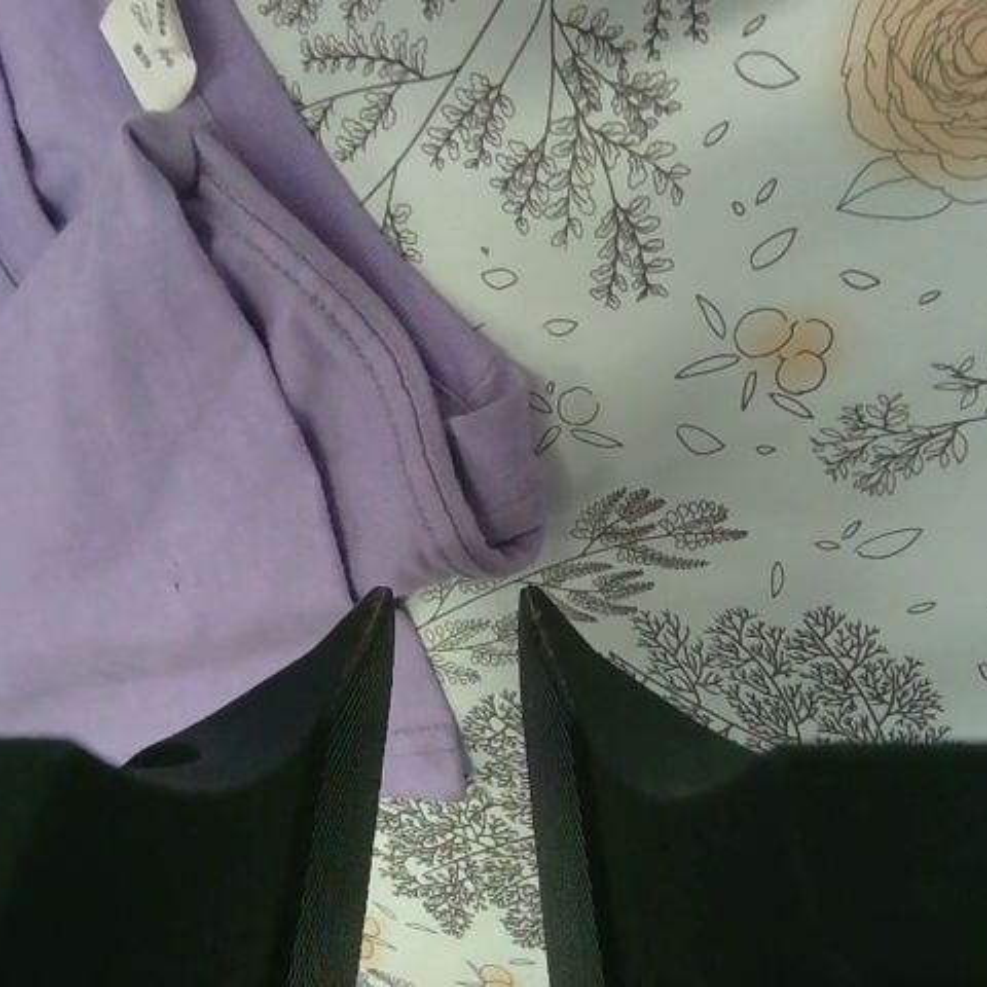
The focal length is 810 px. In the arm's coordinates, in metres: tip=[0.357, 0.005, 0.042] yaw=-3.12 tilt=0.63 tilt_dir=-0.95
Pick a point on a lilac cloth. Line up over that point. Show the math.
Lilac cloth: at (138, 401)
Going straight down, the gripper lands at: (499, 556)
Error right in the picture ≈ -0.079 m
Error up in the picture ≈ 0.029 m
Picture right, in the arm's axes = (cos(yaw), sin(yaw)) = (cos(-3.12), sin(-3.12)) = (-1.000, -0.022)
Picture up, in the arm's axes = (-sin(yaw), cos(yaw)) = (0.022, -1.000)
Move = error right × picture right + error up × picture up = -0.079 × (-1.000, -0.022) + 0.029 × (0.022, -1.000) = (0.080, -0.027) m
Goal = tip + move = (0.357, 0.005) + (0.080, -0.027) = (0.437, -0.022) m
Distance to move = √(0.080² + (-0.027)²) = 0.084 m
Lined up before moving (within 0.02 m)? 0.084 ≥ 0.02, so no
